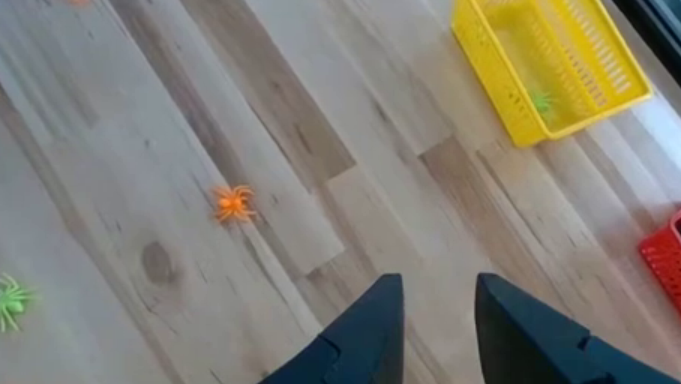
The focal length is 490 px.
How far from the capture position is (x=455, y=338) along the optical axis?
33.9 cm

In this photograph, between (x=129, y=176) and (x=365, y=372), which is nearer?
(x=365, y=372)

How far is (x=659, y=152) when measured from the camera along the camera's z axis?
1.348 ft

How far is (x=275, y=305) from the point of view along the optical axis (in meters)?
0.33

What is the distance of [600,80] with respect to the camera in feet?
1.29

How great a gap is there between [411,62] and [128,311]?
27.8cm

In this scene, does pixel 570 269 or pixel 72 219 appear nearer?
pixel 72 219

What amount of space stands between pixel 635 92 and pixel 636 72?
0.01 meters

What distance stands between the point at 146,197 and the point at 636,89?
1.236 feet

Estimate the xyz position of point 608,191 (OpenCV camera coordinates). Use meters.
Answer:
(0.229, -0.001, 0.392)

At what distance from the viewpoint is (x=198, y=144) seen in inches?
14.16

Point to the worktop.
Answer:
(288, 120)

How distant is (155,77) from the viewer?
372 millimetres

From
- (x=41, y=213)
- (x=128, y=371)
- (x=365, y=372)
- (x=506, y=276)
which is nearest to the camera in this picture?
(x=365, y=372)

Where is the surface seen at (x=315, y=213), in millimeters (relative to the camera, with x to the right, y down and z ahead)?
(-16, 16, 355)

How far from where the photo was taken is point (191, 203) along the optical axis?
0.35 m

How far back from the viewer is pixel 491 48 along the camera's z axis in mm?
365

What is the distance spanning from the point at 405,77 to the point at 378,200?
0.11 metres
